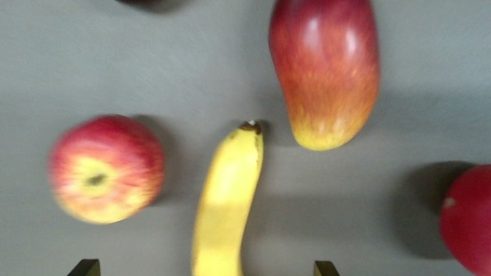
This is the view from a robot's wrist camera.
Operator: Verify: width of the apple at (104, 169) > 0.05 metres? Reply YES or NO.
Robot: YES
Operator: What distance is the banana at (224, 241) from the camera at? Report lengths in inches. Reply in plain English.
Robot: The z-distance from the camera to the banana at (224, 241) is 10.1 inches.
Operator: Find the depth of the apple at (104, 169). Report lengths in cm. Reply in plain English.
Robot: Measured from the camera, the apple at (104, 169) is 22.5 centimetres away.
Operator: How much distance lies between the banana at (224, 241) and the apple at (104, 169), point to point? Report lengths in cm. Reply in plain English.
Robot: The distance of the banana at (224, 241) from the apple at (104, 169) is about 9.7 centimetres.
